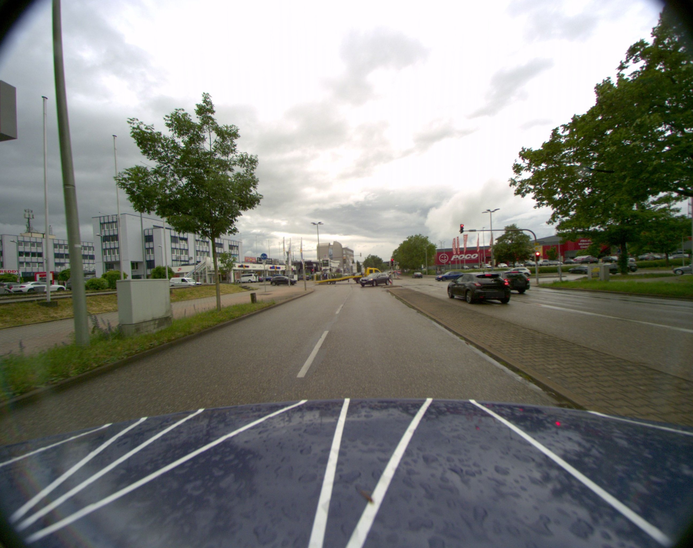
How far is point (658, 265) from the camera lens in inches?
1676

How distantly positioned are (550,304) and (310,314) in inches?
432

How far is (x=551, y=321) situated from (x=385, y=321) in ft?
17.0

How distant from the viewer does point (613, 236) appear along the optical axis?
26.0 m

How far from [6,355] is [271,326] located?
19.0ft

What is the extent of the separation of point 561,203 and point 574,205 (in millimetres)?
1732

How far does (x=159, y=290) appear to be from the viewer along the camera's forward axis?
6279mm

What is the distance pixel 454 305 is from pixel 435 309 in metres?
2.25

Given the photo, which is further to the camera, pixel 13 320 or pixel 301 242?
pixel 301 242

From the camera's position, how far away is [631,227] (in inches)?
861

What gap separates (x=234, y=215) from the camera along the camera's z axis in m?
8.59

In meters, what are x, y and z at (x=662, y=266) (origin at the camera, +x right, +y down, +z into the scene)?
(55.70, -1.72, 43.14)

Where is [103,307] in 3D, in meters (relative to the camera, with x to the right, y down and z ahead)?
(-11.30, 1.44, 11.25)

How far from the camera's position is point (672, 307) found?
31.1 ft

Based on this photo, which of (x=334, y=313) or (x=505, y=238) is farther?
(x=505, y=238)

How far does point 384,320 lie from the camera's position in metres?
8.55

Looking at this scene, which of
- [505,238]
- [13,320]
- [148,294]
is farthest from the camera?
[505,238]

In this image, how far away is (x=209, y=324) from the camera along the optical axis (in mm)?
7514

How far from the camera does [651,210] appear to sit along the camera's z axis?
83.9 ft

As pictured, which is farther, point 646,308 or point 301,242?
point 301,242

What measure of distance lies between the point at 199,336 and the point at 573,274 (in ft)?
183

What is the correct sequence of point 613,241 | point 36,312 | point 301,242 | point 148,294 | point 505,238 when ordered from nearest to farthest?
1. point 148,294
2. point 36,312
3. point 613,241
4. point 505,238
5. point 301,242

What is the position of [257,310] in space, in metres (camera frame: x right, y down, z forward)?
(-3.95, 1.48, 10.59)
